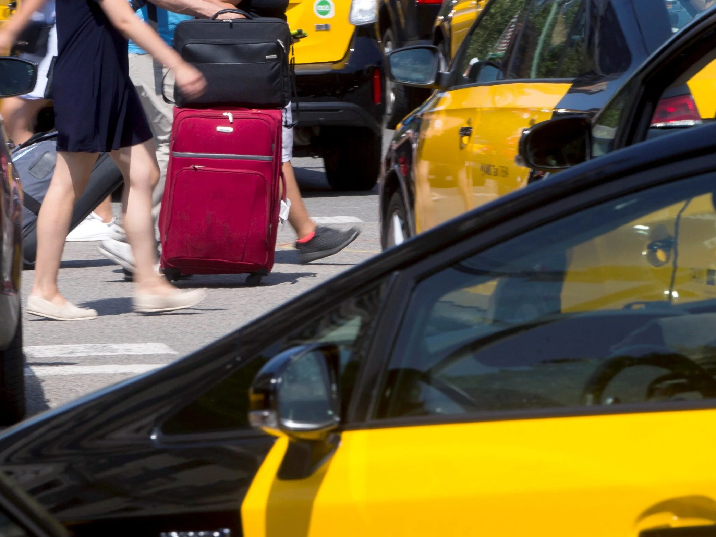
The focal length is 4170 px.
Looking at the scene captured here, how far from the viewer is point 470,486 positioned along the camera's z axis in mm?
6256

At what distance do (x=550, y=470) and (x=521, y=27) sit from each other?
884cm

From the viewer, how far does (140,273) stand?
18.2m

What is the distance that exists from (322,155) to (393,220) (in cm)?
986

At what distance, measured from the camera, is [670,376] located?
20.7ft

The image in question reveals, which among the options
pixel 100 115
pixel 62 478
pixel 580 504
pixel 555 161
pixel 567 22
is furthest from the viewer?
pixel 100 115

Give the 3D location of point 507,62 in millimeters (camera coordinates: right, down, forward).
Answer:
(530, -732, 14853)

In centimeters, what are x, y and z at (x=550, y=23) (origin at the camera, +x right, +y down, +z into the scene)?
(66, -84, 1440)

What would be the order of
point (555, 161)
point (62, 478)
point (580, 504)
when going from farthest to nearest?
point (555, 161) > point (62, 478) > point (580, 504)

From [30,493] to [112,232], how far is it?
47.5 feet

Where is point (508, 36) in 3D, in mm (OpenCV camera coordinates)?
(543, -837, 15120)

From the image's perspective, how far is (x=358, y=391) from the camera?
6.58 metres

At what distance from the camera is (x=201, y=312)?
61.9 feet

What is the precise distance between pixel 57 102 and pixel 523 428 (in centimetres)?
1140

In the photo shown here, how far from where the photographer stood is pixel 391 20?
1260 inches

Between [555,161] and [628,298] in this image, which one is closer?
[628,298]

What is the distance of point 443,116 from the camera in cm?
1520

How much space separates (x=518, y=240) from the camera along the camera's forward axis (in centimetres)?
656

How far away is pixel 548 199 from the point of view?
258 inches

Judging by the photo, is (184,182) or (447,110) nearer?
(447,110)

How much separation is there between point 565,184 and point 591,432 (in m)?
0.50

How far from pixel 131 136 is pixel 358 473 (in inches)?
449

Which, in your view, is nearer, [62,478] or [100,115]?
[62,478]
